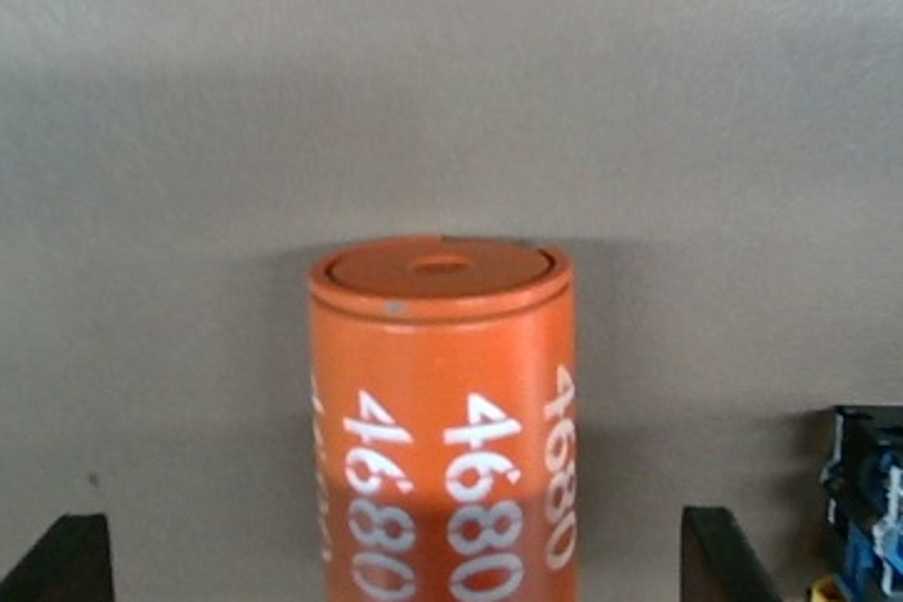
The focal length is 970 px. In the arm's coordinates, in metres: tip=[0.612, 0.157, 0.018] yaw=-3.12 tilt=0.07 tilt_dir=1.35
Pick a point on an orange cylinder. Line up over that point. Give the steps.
Orange cylinder: pixel (444, 506)
Where the gripper would land: (402, 531)
Offset right in the image ≈ 0.008 m
Offset up in the image ≈ 0.010 m
Image right, in the arm's axes = (cos(yaw), sin(yaw)) = (cos(-3.12), sin(-3.12)) = (-1.000, -0.022)
Image up, in the arm's axes = (-sin(yaw), cos(yaw)) = (0.022, -1.000)
Move = offset right × image right + offset up × image up = 0.008 × (-1.000, -0.022) + 0.010 × (0.022, -1.000) = (-0.008, -0.010) m
Target = tip + move = (0.612, 0.157) + (-0.008, -0.010) = (0.604, 0.147) m
Distance to move = √((-0.008)² + (-0.010)²) = 0.013 m
Lined up to begin with (within 0.02 m)? 0.013 < 0.02, so yes
